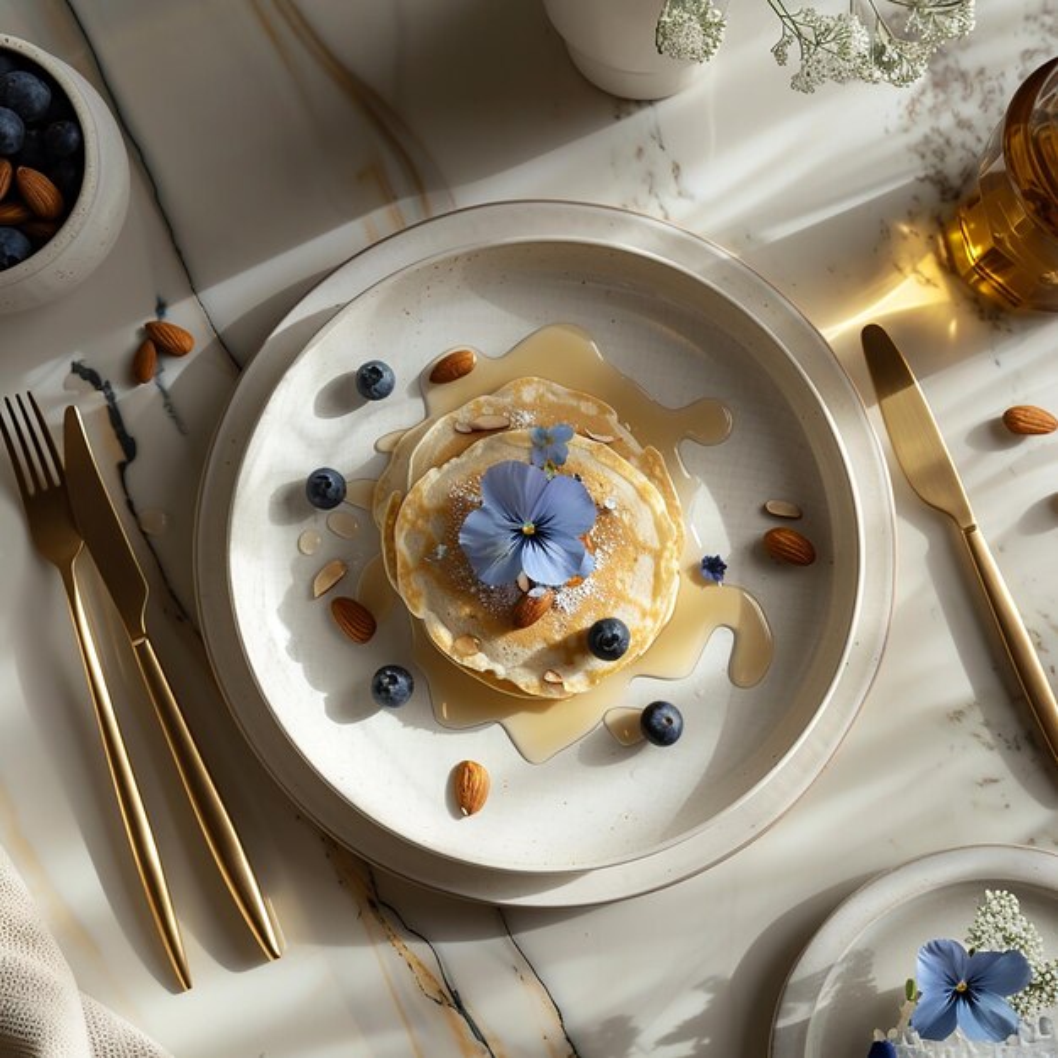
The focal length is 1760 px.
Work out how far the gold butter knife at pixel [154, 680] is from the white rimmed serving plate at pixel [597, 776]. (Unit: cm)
~17.3 centimeters
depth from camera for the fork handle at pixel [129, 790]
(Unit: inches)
~26.7 inches
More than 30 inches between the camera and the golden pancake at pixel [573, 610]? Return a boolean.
false
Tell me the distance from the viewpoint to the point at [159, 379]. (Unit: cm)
~69.6 centimeters
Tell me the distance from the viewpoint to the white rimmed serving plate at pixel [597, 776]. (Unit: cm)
~66.6 centimeters
